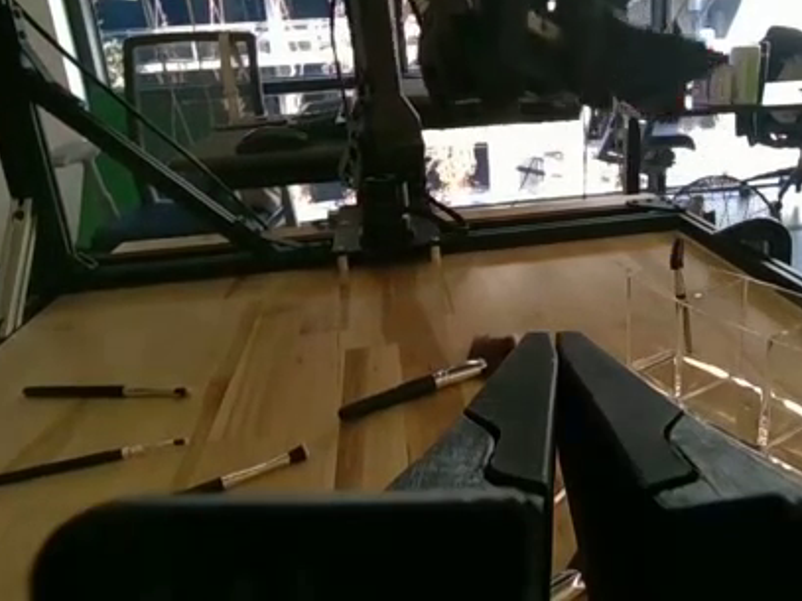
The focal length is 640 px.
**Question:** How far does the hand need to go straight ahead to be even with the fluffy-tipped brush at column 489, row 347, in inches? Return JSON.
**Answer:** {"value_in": 14.3}

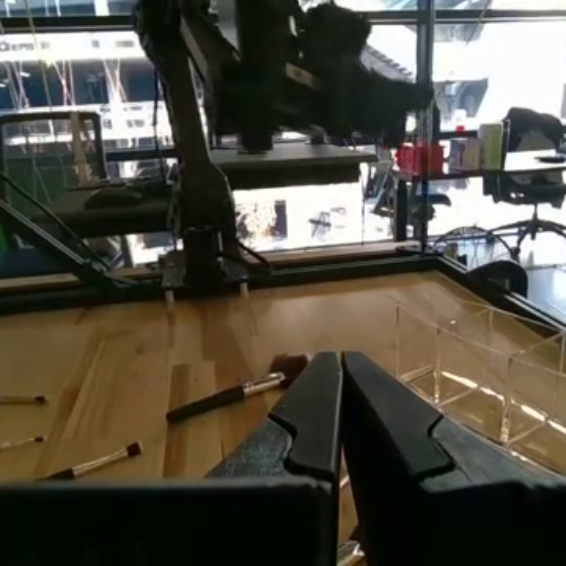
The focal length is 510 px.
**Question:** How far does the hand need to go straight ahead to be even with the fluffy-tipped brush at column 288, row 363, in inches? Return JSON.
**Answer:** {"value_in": 14.1}

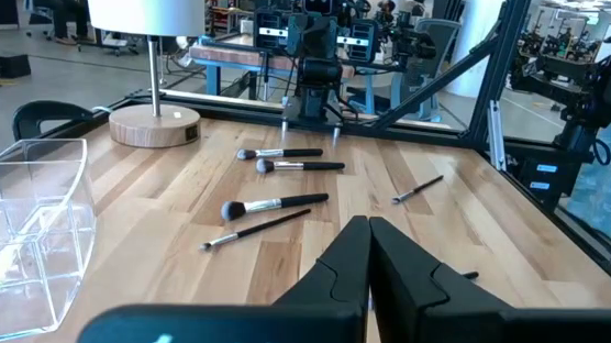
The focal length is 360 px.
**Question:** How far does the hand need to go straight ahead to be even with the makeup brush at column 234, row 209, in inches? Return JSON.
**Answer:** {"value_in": 11.1}

